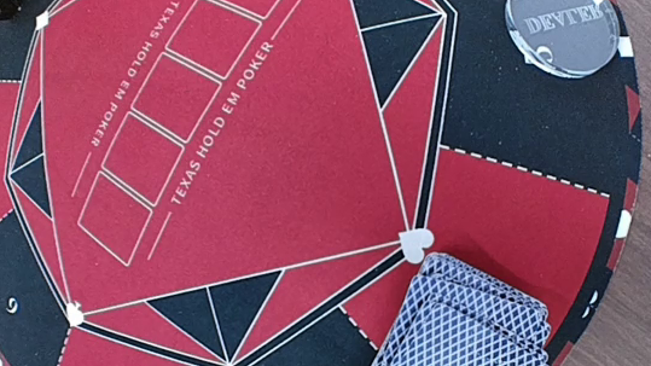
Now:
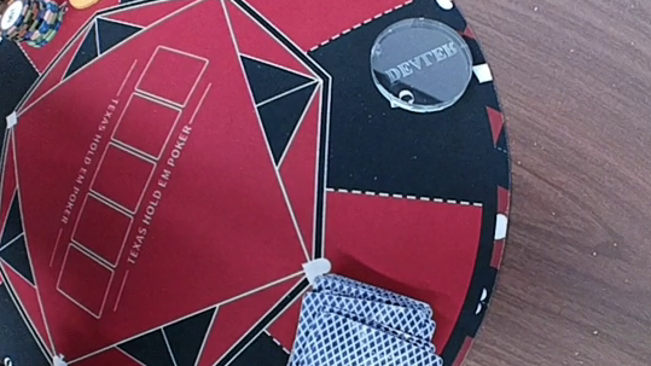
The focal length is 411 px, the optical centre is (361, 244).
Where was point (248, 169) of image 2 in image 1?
[343, 106]
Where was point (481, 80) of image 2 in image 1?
[622, 54]
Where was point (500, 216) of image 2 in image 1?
[625, 213]
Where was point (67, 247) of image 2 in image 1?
[95, 175]
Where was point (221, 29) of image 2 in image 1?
out of view
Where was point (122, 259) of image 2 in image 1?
[165, 197]
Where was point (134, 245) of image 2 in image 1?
[182, 182]
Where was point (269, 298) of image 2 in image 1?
[352, 269]
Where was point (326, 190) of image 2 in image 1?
[440, 147]
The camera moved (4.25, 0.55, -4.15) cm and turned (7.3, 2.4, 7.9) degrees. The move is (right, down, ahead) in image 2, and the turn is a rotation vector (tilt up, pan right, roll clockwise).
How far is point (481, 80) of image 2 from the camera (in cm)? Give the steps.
In image 1: (622, 54)
Lens distortion: too large to triangulate
Depth ≈ 22.6 cm
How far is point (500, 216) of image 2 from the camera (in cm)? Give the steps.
In image 1: (625, 213)
Lens distortion: too large to triangulate
Depth ≈ 22.2 cm
